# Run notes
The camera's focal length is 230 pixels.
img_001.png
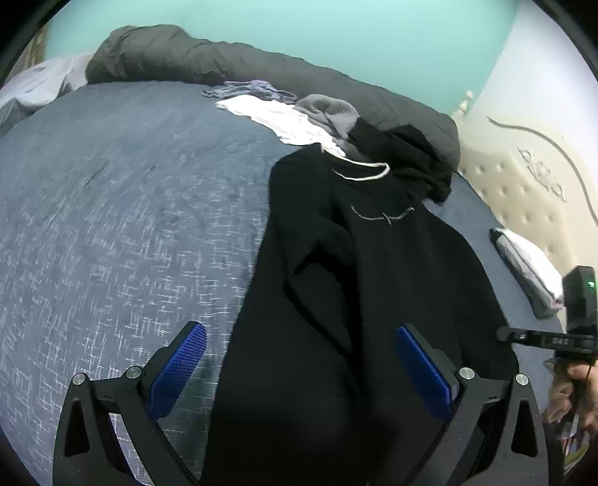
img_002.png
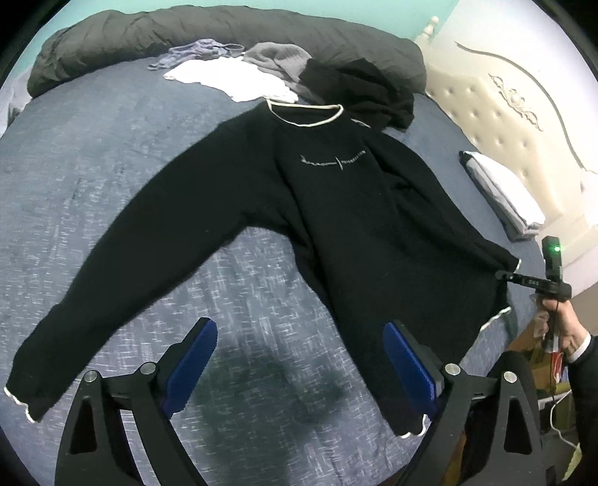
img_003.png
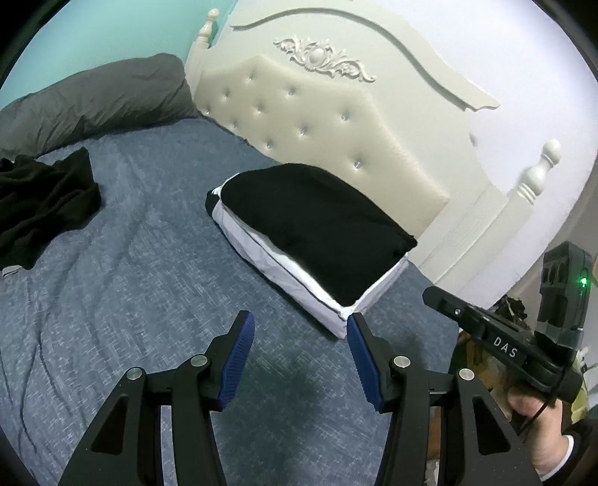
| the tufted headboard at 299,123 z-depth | 0.613 m. |
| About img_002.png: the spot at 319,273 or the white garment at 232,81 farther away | The white garment at 232,81. |
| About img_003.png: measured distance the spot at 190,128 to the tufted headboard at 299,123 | 0.421 m. |
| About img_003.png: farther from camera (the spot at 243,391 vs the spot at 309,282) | The spot at 309,282. |
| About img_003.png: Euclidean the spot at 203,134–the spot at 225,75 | 0.283 m. |
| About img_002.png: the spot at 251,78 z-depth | 0.450 m. |
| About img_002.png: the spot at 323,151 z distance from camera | 0.390 m. |
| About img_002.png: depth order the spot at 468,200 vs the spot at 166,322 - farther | The spot at 468,200. |
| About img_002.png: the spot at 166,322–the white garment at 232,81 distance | 0.540 m. |
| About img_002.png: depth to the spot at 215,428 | 0.163 m. |
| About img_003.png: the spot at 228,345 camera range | 0.082 m. |
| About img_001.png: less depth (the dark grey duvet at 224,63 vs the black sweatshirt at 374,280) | The black sweatshirt. |
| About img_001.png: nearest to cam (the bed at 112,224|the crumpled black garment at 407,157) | The bed. |
